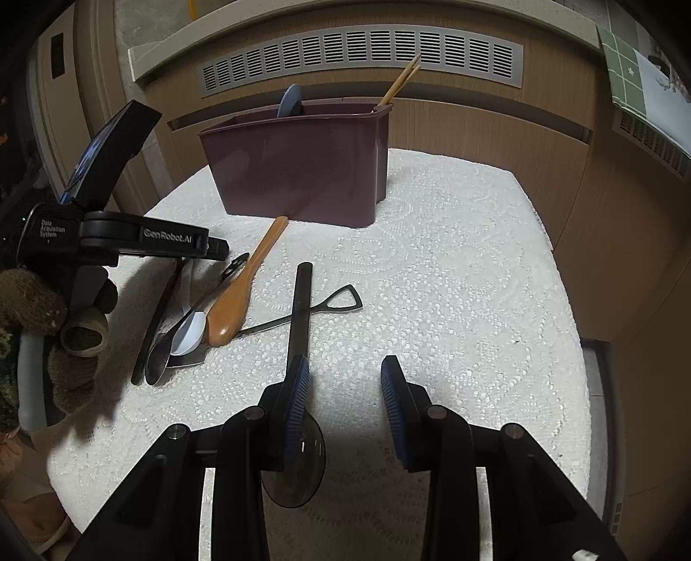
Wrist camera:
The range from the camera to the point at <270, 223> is 10.1 inches.
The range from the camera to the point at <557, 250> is 16.4 inches.
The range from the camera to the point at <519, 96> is 10.0 inches.
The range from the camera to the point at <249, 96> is 15.1 inches.
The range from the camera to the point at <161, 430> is 4.7 inches.
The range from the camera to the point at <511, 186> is 11.8 inches.
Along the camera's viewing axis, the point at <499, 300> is 6.7 inches out.
